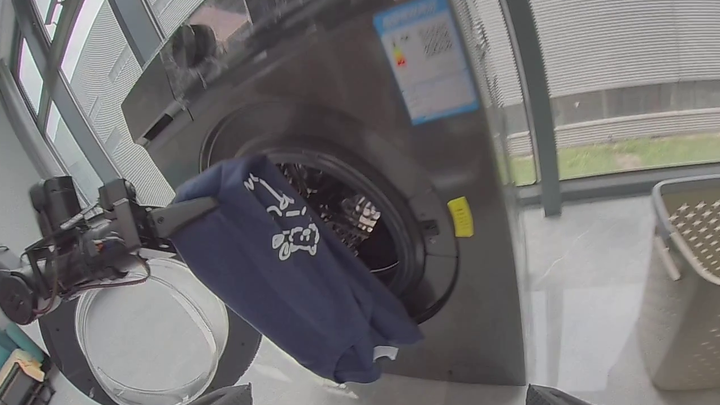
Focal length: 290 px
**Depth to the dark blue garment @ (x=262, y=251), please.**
28.9 centimeters.

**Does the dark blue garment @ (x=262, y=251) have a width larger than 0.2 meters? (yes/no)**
No.

